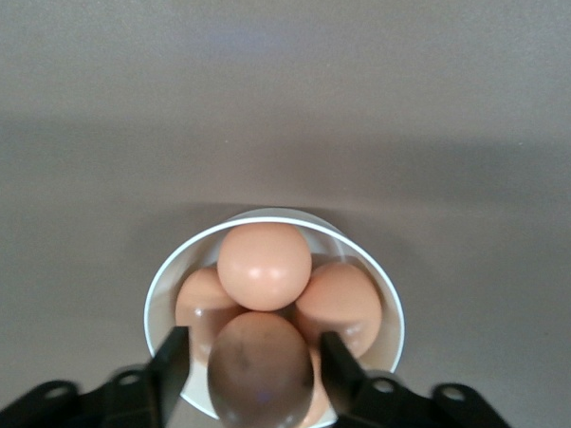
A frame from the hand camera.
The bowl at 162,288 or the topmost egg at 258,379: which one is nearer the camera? the topmost egg
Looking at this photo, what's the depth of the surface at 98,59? 17.1 cm
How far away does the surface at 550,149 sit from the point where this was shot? 17.6 cm
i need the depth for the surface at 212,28 16.4 cm
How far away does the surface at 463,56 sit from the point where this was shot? 16.4 cm
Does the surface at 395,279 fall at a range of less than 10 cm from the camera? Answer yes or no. no
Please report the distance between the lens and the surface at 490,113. 17.2 cm
